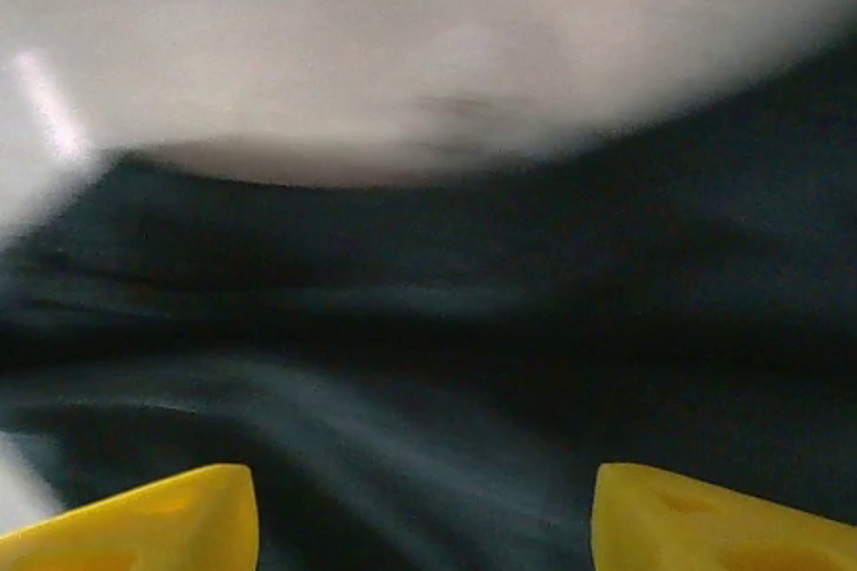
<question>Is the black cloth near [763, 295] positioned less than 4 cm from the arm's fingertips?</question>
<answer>No</answer>
